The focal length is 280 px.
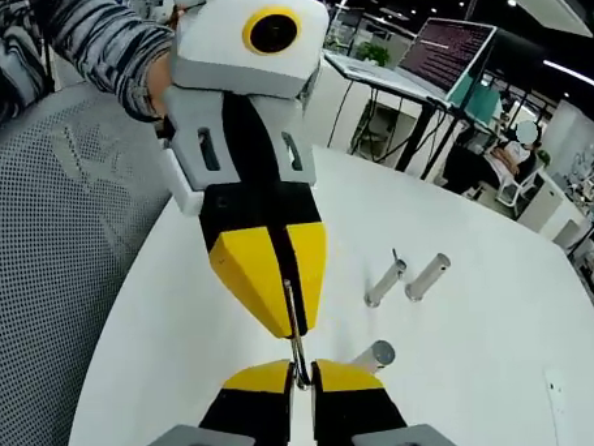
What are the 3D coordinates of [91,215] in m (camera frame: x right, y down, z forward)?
(-0.197, -0.010, 0.212)

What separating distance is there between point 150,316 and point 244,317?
0.08 metres

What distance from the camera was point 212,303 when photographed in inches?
9.14

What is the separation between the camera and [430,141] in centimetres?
189.1

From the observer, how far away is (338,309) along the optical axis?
26.4cm

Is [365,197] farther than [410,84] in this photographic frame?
No

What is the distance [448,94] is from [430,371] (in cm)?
55.1

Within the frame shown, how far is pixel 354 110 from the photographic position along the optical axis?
1.91 meters

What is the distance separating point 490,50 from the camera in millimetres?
1140

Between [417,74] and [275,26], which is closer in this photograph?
[275,26]

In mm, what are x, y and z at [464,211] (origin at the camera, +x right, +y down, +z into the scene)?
(373, -30, 536)

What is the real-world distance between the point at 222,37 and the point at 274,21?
0.97 inches

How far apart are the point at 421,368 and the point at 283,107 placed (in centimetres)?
26.4

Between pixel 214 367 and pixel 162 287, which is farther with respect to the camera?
pixel 162 287

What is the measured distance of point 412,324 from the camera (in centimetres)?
27.4

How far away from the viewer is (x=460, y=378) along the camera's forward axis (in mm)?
229

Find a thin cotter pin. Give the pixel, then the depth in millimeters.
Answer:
[295, 331], 108 millimeters

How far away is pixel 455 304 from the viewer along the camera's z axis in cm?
31.4
